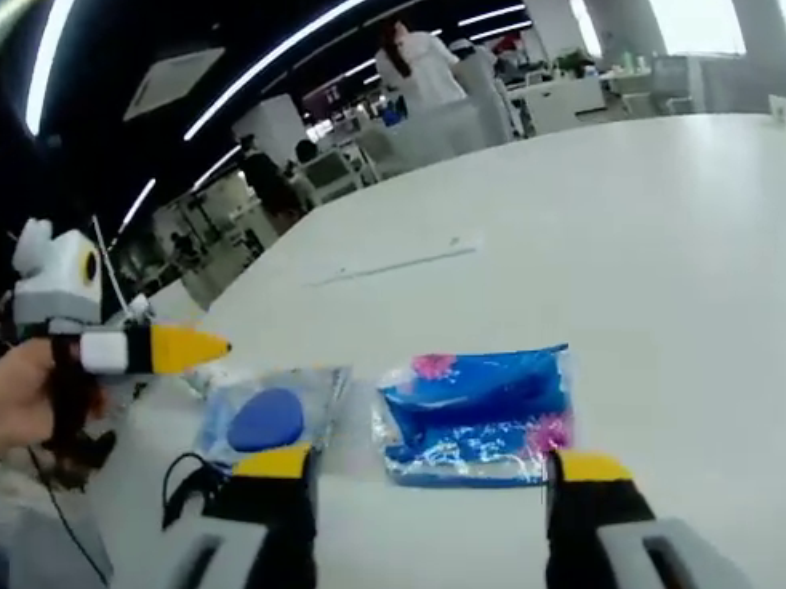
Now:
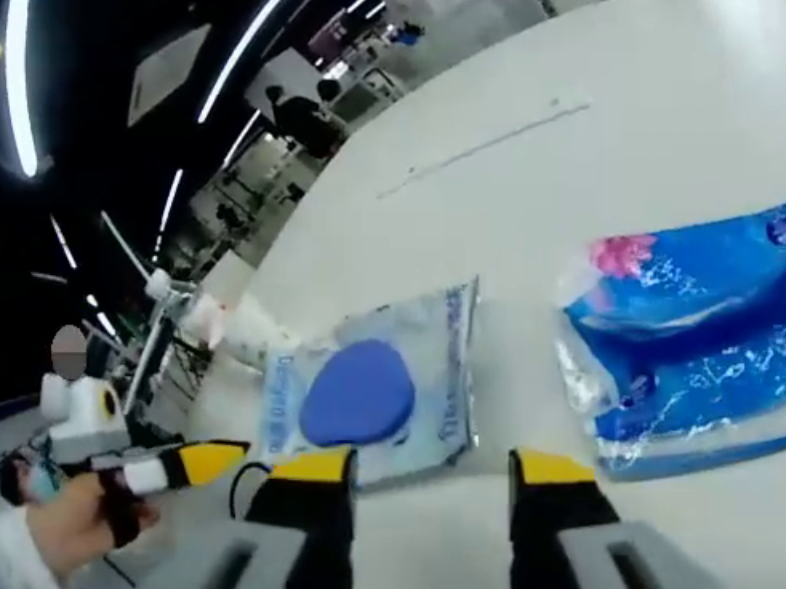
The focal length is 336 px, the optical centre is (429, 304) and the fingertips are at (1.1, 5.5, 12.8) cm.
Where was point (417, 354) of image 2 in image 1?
[308, 403]
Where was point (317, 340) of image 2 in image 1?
[247, 381]
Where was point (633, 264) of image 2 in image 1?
[438, 372]
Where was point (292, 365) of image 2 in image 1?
[226, 395]
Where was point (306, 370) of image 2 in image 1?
[236, 401]
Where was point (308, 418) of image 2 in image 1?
[232, 432]
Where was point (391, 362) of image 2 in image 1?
[292, 405]
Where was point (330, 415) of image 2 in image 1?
[248, 432]
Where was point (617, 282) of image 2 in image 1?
[426, 381]
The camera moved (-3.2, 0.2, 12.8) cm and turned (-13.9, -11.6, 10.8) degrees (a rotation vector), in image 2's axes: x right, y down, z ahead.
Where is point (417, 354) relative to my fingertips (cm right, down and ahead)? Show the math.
Same point in image 1: (308, 403)
Lens distortion: too large to triangulate
Depth ≈ 19.8 cm
Right of the camera = (x - centre x) * depth / focal length = (417 - 429) * 19.8 / 336 = -0.7 cm
Down from the camera = (y - centre y) * depth / focal length = (354 - 304) * 19.8 / 336 = 2.9 cm
From the fingertips = (right, down, depth) - fingertips = (-0.7, 2.9, 19.8) - (1.1, 5.5, 12.8) = (-1.8, -2.6, 7.0) cm
Is that point where the fingertips would close? no
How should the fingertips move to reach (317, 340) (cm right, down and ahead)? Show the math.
Same point in image 1: (247, 381)
Lens distortion: too large to triangulate
Depth ≈ 28.4 cm
Right of the camera ≈ -9.8 cm
Down from the camera ≈ 3.1 cm
From the fingertips = (right, down, depth) - fingertips = (-9.8, 3.1, 28.4) - (1.1, 5.5, 12.8) = (-10.9, -2.4, 15.6) cm
Is that point where the fingertips would close? no
